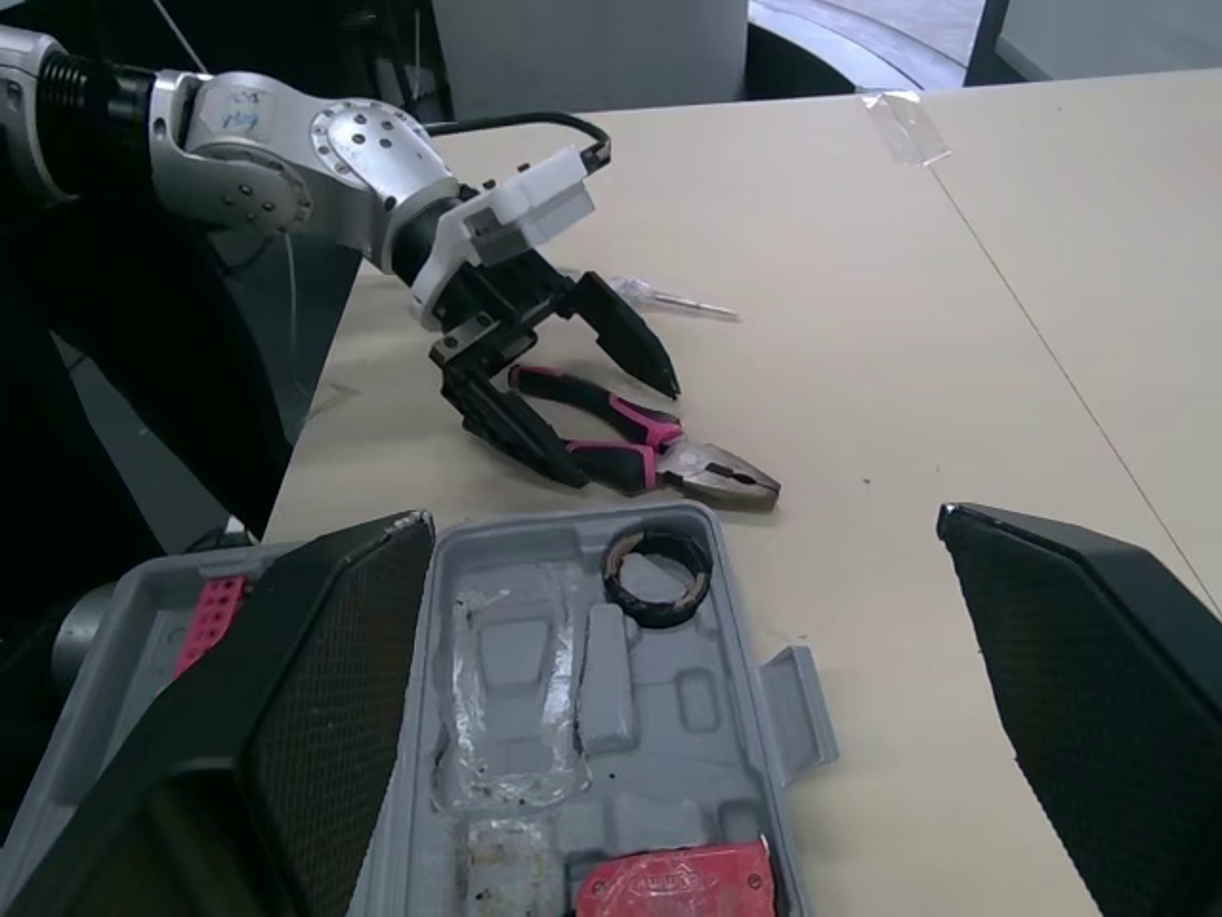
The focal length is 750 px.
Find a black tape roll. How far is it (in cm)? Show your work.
Location: (659, 543)
Edges: (603, 573), (708, 583)
Size in the image = √((708 - 603)² + (583 - 573)²) = 105 px
Actual size ≈ 4.2 cm
Distance from the camera = focal length · actual size / size in the image = 750 · 4.2 / 105 = 30.0 cm
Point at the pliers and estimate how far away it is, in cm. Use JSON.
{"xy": [659, 457], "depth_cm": 34.6}
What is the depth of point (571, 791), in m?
0.249
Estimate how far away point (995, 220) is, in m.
0.503
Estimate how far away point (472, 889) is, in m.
0.230
